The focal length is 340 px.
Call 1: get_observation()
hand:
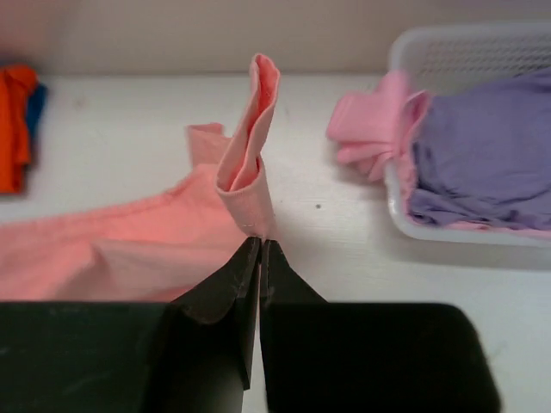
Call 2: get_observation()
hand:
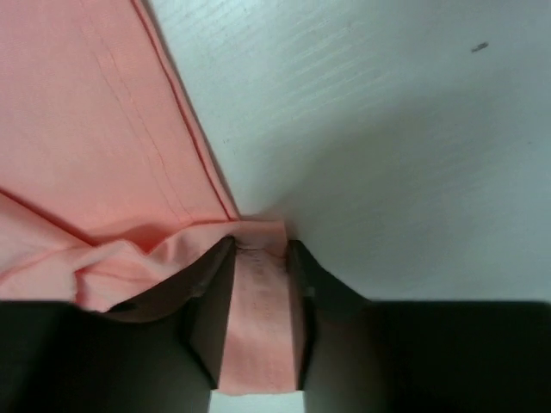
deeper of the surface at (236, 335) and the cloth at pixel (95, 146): the surface at (236, 335)
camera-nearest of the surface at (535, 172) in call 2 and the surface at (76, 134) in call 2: the surface at (535, 172) in call 2
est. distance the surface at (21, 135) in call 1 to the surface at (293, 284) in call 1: 66 centimetres
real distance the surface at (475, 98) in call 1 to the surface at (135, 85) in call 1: 55 centimetres
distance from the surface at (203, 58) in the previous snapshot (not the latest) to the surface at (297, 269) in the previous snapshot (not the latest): 36 centimetres
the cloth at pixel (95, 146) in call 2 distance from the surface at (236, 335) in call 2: 12 centimetres
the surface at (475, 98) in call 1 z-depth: 48 centimetres
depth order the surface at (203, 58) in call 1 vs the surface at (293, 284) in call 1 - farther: the surface at (203, 58) in call 1
